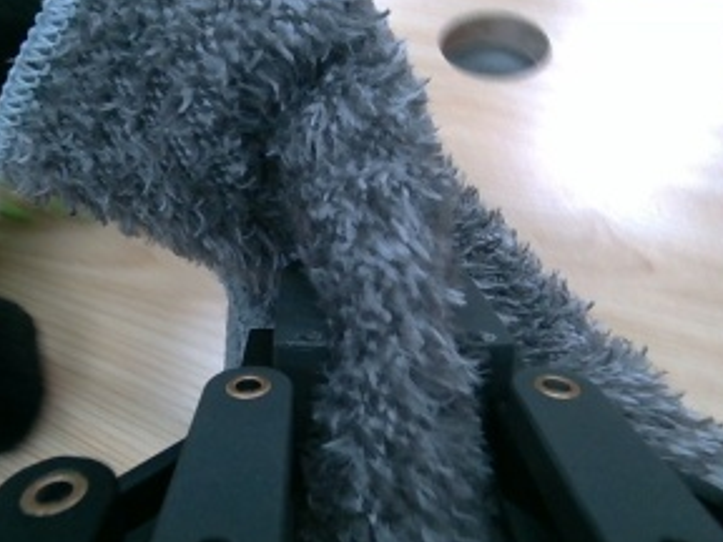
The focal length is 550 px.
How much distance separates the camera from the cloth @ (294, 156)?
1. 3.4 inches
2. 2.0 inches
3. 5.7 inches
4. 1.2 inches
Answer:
1. 3.4 inches
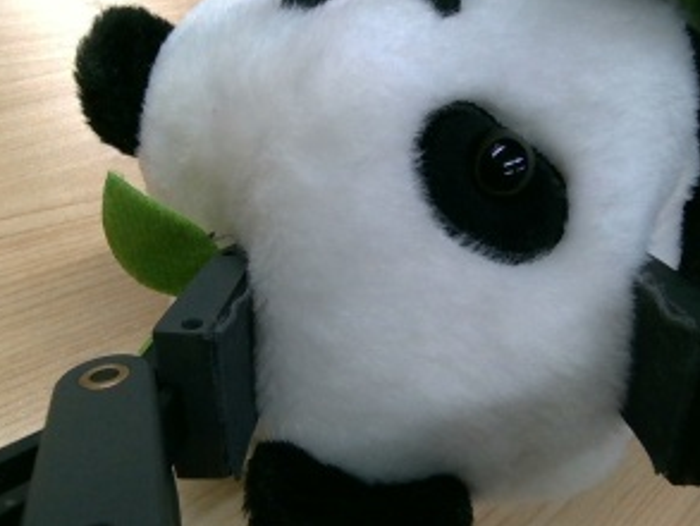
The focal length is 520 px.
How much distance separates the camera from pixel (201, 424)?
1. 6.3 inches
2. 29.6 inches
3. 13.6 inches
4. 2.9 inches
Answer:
4. 2.9 inches
